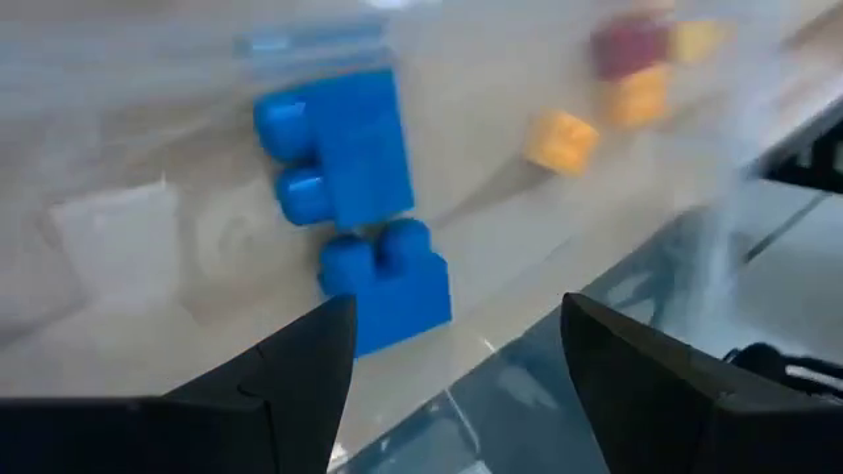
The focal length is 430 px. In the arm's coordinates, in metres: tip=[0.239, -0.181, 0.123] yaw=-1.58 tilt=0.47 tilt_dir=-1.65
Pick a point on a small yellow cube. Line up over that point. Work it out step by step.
Small yellow cube: at (563, 140)
Going straight down, the gripper lands at: (347, 211)
Error right in the picture ≈ 0.136 m
Error up in the picture ≈ 0.020 m
Picture right, in the arm's axes = (cos(yaw), sin(yaw)) = (cos(-1.58), sin(-1.58)) = (-0.009, -1.000)
Picture up, in the arm's axes = (-sin(yaw), cos(yaw)) = (1.000, -0.009)
Move = error right × picture right + error up × picture up = 0.136 × (-0.009, -1.000) + 0.020 × (1.000, -0.009) = (0.019, -0.136) m
New position = tip + move = (0.239, -0.181) + (0.019, -0.136) = (0.258, -0.317) m
Length of the move = √(0.019² + (-0.136)²) = 0.137 m
Lined up before the move (within 0.02 m)? 0.137 ≥ 0.02, so no
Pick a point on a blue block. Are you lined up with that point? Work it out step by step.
Blue block: at (390, 271)
Going straight down, the gripper lands at: (347, 211)
Error right in the picture ≈ 0.023 m
Error up in the picture ≈ -0.039 m
Picture right, in the arm's axes = (cos(yaw), sin(yaw)) = (cos(-1.58), sin(-1.58)) = (-0.009, -1.000)
Picture up, in the arm's axes = (-sin(yaw), cos(yaw)) = (1.000, -0.009)
Move = error right × picture right + error up × picture up = 0.023 × (-0.009, -1.000) + (-0.039) × (1.000, -0.009) = (-0.039, -0.023) m
New position = tip + move = (0.239, -0.181) + (-0.039, -0.023) = (0.200, -0.204) m
Length of the move = √((-0.039)² + (-0.023)²) = 0.045 m
Lined up (within 0.02 m)? 0.045 ≥ 0.02, so no
